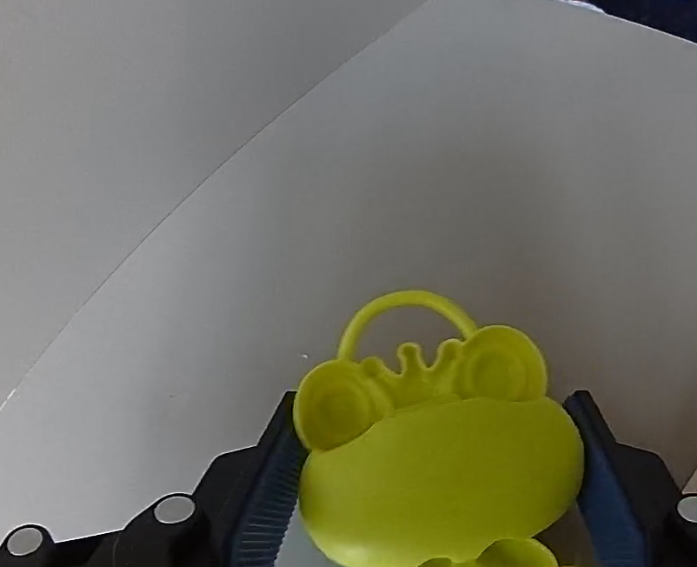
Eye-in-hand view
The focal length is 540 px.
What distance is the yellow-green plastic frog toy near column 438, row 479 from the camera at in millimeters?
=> From the viewpoint of this photo, the yellow-green plastic frog toy near column 438, row 479 is 89 millimetres away.
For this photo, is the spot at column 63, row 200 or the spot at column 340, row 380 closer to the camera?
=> Between the spot at column 340, row 380 and the spot at column 63, row 200, the nearer to the camera turns out to be the spot at column 340, row 380.
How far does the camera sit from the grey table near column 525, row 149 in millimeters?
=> Along the camera's viewing axis, the grey table near column 525, row 149 is 181 millimetres out.
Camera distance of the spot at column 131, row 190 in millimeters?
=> From the viewpoint of this photo, the spot at column 131, row 190 is 164 millimetres away.
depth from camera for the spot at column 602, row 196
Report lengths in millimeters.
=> The depth of the spot at column 602, row 196 is 163 millimetres.
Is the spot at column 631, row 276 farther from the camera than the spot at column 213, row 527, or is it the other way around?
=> Measured from the camera, the farther of the spot at column 631, row 276 and the spot at column 213, row 527 is the spot at column 631, row 276.
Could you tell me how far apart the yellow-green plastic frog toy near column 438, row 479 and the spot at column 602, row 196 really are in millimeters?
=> The yellow-green plastic frog toy near column 438, row 479 and the spot at column 602, row 196 are 120 millimetres apart.
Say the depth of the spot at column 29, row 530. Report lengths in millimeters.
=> Looking through the camera, the spot at column 29, row 530 is about 73 millimetres away.
